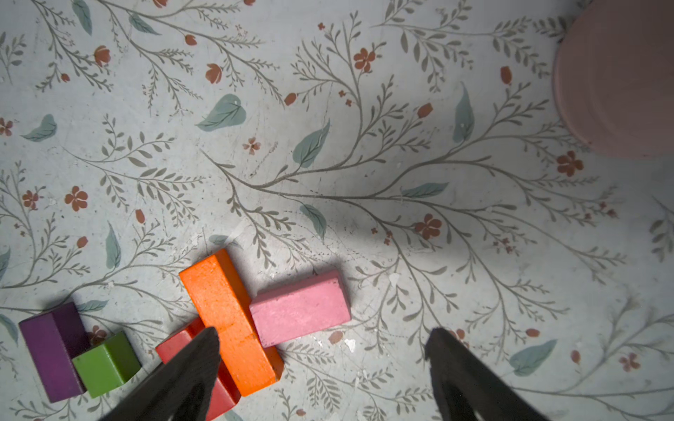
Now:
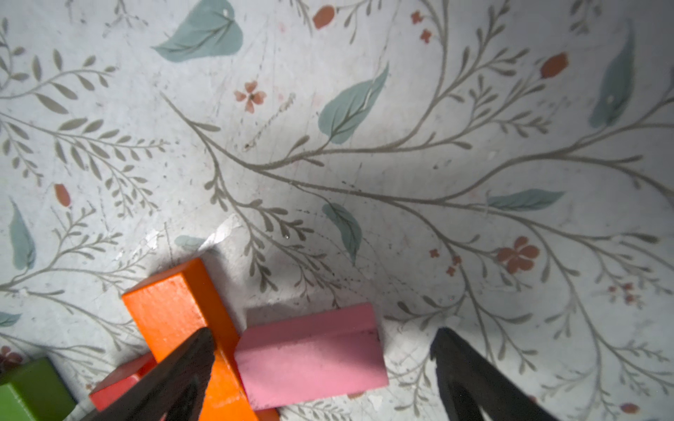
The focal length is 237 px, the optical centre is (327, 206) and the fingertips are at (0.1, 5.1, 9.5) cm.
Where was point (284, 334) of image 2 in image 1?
[280, 292]
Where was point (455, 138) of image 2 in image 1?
[375, 157]
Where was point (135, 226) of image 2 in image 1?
[184, 231]
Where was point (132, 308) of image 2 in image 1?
[184, 281]
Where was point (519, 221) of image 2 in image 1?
[424, 204]
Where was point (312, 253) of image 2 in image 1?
[296, 238]
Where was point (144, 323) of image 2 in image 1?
[191, 291]
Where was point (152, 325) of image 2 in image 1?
[196, 292]
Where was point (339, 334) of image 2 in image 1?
[316, 286]
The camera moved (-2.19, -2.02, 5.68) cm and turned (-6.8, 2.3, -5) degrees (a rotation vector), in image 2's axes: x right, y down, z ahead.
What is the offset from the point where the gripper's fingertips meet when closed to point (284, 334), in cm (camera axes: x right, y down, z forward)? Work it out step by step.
Match in image 1: (280, 292)
Lens distortion: small
Without the rotation = (280, 292) rotated by (6.8, -2.3, 5) degrees = (266, 257)
Parallax in y = 257 - 334 = -77 px
Pixels from centre = 257 - 206 = 51 px
Depth = (focal length * move down - pixels from centre * move ahead) / parallax = (237 * (-2.02) - 51 * 5.68) / (-77) = (-478.74 - 289.68) / (-77) = -768.42 / (-77) = 10.0 cm
Right of the camera ~ -1.8 cm
Down from the camera ~ 5.1 cm
Offset = (right, down, depth) - fingertips = (-1.8, 5.1, 10.0) - (0.1, 5.1, 9.5) = (-1.9, 0.0, 0.5) cm
Between the fingers? yes
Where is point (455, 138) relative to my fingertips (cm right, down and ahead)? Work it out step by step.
Match in image 1: (375, 157)
Lens distortion: small
Without the rotation = (375, 157) rotated by (6.8, -2.3, 5) degrees = (372, 131)
Parallax in x = 372 - 455 = -83 px
Pixels from centre = 372 - 327 = 45 px
Depth = (focal length * move right - pixels from centre * move ahead) / parallax = (237 * (-2.19) - 45 * 5.68) / (-83) = (-519.03 - 255.6) / (-83) = -774.63 / (-83) = 9.3 cm
Right of the camera ~ 5.1 cm
Down from the camera ~ -2.5 cm
Offset = (right, down, depth) - fingertips = (5.1, -2.5, 9.3) - (0.1, 5.1, 9.5) = (5.0, -7.6, -0.2) cm
Between the fingers? no
